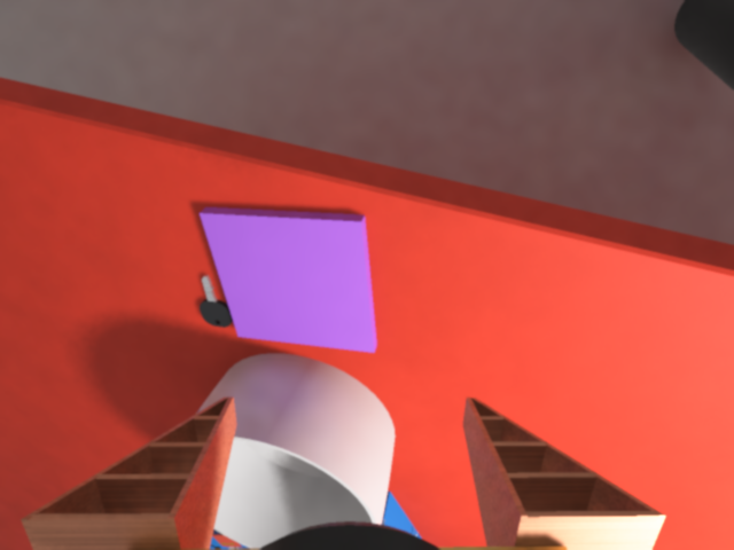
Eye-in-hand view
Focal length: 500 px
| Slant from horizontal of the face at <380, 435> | 86 degrees |
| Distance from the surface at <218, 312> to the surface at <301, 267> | 3.2 inches |
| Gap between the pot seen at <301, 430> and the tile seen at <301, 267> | 0.7 inches |
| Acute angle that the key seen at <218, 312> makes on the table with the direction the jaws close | 86 degrees |
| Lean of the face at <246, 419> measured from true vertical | 2 degrees |
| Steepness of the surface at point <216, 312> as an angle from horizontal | 0 degrees |
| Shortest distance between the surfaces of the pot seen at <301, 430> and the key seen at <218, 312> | 1.2 inches |
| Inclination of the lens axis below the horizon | 51 degrees |
